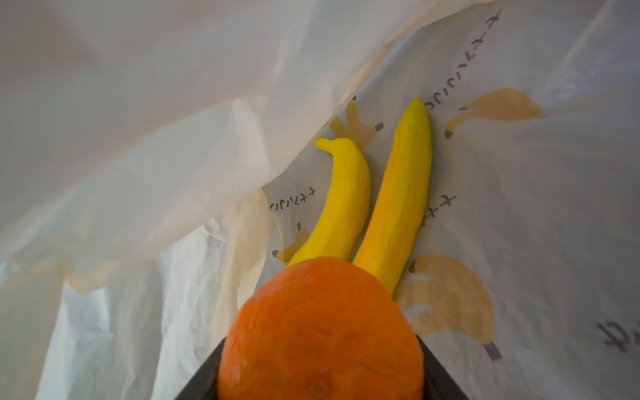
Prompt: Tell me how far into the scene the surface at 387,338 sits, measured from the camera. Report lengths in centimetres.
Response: 7.3cm

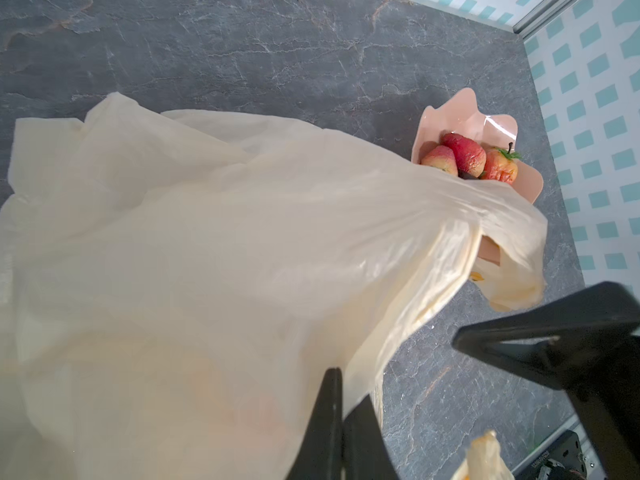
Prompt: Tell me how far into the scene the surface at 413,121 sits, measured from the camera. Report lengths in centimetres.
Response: 40.4cm

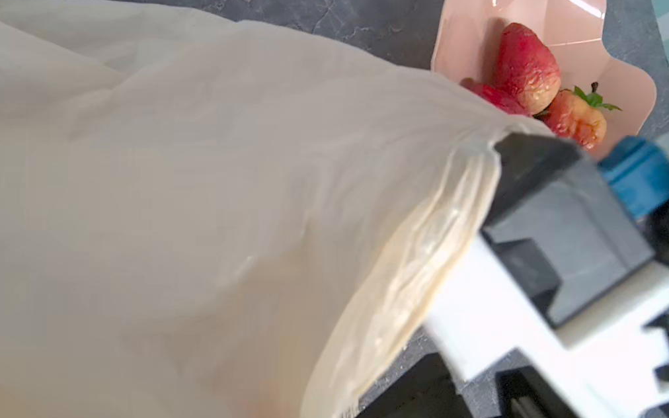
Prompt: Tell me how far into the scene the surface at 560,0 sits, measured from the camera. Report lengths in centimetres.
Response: 41.8cm

